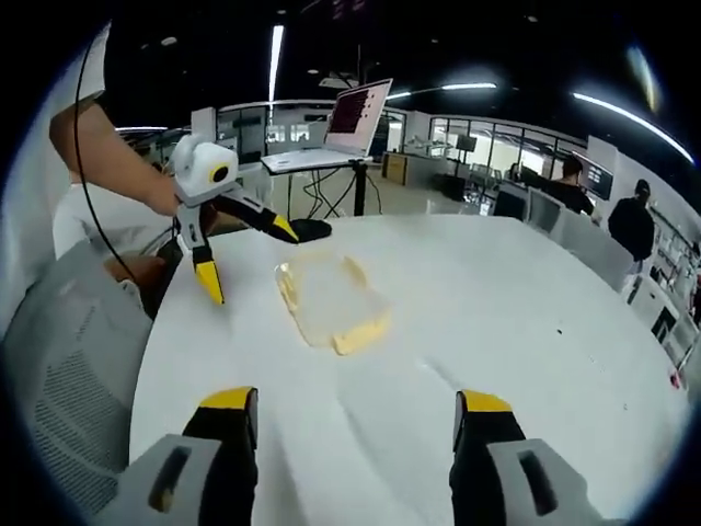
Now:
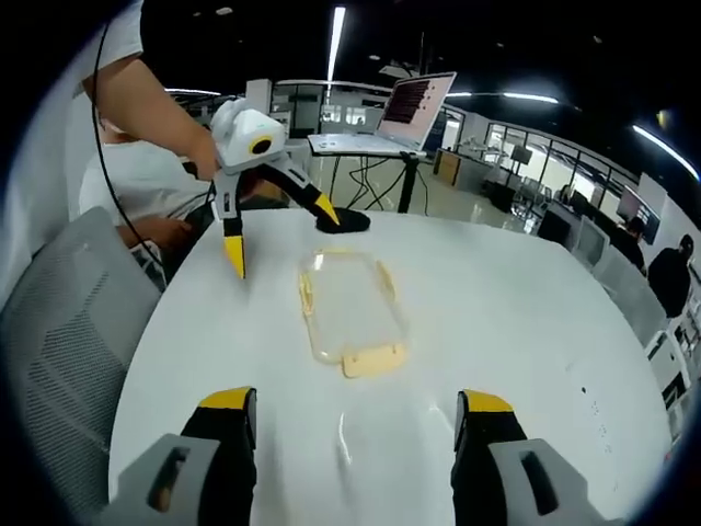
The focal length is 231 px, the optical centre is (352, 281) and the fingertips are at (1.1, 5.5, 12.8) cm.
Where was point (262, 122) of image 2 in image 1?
[217, 150]
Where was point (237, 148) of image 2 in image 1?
[198, 178]
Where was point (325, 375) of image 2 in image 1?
[318, 356]
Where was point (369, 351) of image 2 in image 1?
[354, 329]
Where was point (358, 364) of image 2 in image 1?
[347, 341]
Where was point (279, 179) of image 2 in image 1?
[236, 208]
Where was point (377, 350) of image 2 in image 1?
[361, 327]
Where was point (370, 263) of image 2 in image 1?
[341, 260]
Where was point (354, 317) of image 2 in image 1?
[335, 305]
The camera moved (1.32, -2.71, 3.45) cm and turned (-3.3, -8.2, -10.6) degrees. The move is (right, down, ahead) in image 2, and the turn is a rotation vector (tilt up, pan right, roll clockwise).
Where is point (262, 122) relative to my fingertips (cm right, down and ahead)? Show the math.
In image 1: (217, 150)
Lens distortion: too large to triangulate
Depth: about 19.1 cm
Right of the camera: about -9.7 cm
Down from the camera: about -17.1 cm
From the fingertips = (right, down, depth) - fingertips = (-9.7, -17.1, 19.1) - (1.1, 5.5, 12.8) = (-10.8, -22.6, 6.3) cm
Would the fingertips close on that exact spot? no
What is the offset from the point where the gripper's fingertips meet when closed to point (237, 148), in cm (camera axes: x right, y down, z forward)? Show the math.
In image 1: (198, 178)
Lens distortion: too large to triangulate
Depth: about 19.6 cm
Right of the camera: about -12.4 cm
Down from the camera: about -14.3 cm
From the fingertips = (right, down, depth) - fingertips = (-12.4, -14.3, 19.6) - (1.1, 5.5, 12.8) = (-13.5, -19.8, 6.8) cm
Would the fingertips close on that exact spot? no
